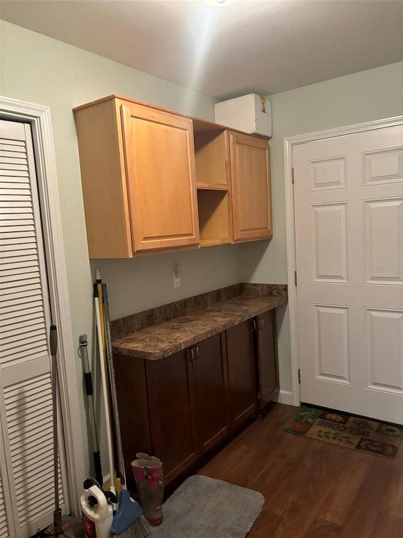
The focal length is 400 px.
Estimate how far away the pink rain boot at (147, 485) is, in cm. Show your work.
Edge pixels: (143, 452), (159, 525)
Real size ≈ 38.3 cm
Size in pixels = √((159 - 143)² + (525 - 452)²) = 75 px
Distance from the camera = focal length · real size / size in pixels = 400 · 38.3 / 75 = 204.3 cm
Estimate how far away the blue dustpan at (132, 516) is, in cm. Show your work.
Edge pixels: (126, 489), (126, 537)
Real size ≈ 23.1 cm
Size in pixels = 537 - 489 = 48 px
Distance from the camera = focal length · real size / size in pixels = 400 · 23.1 / 48 = 192.5 cm
